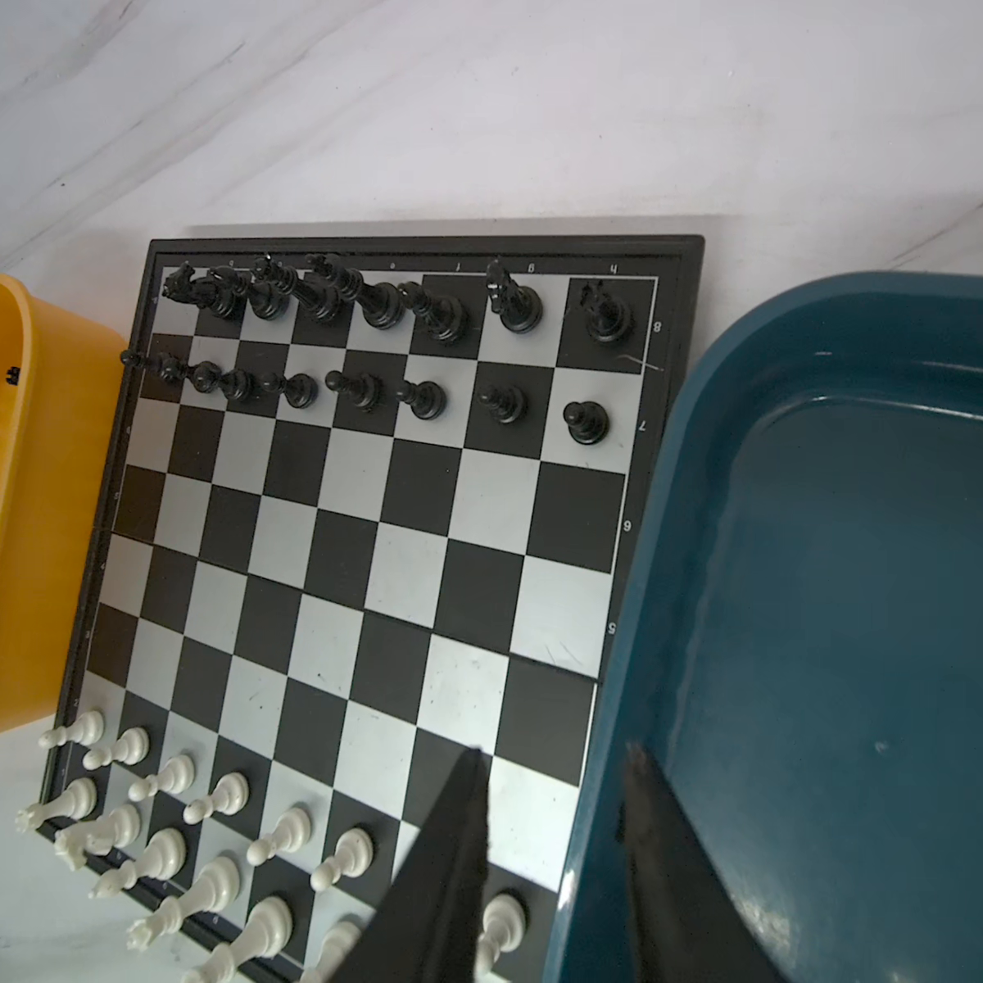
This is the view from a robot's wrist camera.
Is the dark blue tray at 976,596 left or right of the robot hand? right
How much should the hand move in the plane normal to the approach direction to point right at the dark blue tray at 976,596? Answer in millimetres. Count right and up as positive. [140, -27]
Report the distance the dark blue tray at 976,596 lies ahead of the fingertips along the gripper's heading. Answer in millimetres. 77
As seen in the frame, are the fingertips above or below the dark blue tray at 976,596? below
